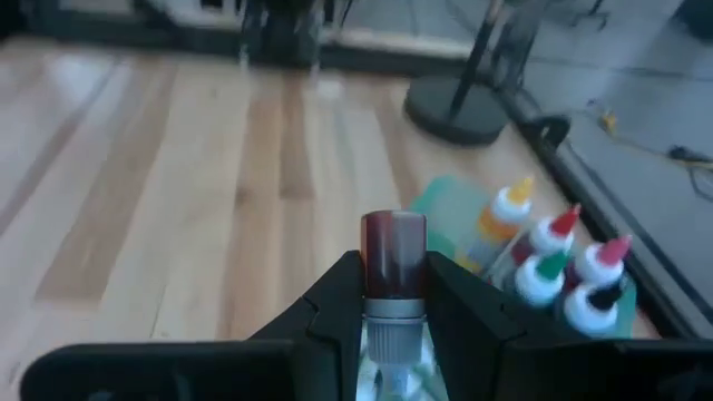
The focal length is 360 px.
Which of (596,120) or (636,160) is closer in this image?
(636,160)

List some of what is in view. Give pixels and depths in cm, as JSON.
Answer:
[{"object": "dark red bottle", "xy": [392, 241], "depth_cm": 9.9}]

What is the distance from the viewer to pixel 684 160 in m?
2.40

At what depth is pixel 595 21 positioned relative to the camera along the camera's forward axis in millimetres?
4204

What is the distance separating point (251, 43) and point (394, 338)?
1.839 ft

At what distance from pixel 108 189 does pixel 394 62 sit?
1.525ft

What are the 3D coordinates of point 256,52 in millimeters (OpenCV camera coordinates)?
(-155, -232, 556)

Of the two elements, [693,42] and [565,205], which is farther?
[693,42]

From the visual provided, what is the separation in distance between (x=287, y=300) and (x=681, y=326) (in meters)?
0.36

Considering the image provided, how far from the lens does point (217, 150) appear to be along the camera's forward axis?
411 millimetres

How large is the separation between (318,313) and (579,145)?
269.9 centimetres

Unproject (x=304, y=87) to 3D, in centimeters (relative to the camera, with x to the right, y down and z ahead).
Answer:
(-7.8, -17.2, 53.8)

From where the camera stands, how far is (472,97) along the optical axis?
554mm

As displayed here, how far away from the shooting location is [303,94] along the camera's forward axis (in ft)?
1.73

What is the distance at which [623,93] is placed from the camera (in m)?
2.97

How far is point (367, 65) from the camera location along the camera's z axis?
59.8cm

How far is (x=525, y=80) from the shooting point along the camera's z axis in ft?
9.14

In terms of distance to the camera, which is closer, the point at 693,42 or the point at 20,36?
the point at 20,36
